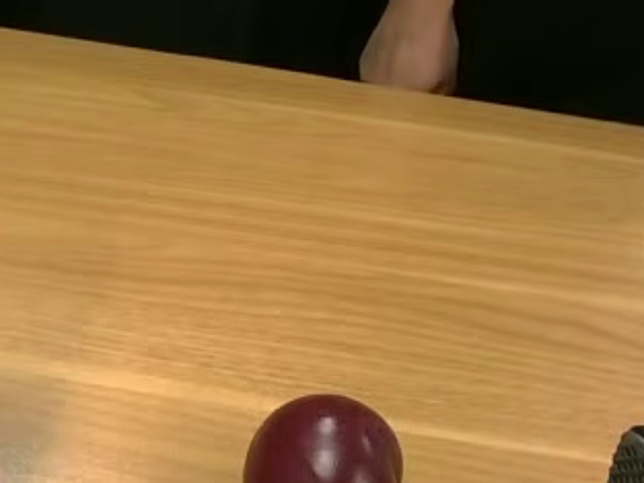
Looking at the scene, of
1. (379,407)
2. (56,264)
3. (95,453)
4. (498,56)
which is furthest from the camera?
(498,56)

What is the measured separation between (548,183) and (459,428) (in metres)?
0.246

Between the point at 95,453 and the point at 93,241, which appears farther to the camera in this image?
the point at 93,241

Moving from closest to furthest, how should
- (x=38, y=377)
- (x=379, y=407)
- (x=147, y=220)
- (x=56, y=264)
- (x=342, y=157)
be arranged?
1. (x=38, y=377)
2. (x=379, y=407)
3. (x=56, y=264)
4. (x=147, y=220)
5. (x=342, y=157)

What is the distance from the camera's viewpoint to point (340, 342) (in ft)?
1.182

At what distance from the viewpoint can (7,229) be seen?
0.380 m

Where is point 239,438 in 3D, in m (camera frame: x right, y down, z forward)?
(-0.031, 0.073, 0.301)

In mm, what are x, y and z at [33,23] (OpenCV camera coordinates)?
(-245, -186, 656)

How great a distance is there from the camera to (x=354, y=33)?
26.08 inches

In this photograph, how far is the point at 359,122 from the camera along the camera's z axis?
0.557 meters

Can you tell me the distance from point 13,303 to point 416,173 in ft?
0.874

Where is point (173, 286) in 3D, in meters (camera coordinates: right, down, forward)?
(-0.069, 0.021, 0.369)

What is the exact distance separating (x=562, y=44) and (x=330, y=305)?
369 millimetres

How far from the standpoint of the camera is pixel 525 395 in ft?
1.164

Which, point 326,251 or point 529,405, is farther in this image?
point 326,251

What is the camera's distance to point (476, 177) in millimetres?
518

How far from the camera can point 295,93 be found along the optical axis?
0.580m

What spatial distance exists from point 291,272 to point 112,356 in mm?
106

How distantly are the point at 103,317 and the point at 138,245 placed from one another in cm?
5.8

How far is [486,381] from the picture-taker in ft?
1.172

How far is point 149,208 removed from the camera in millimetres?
419

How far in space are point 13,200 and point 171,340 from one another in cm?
13.1

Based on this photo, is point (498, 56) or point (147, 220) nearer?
point (147, 220)
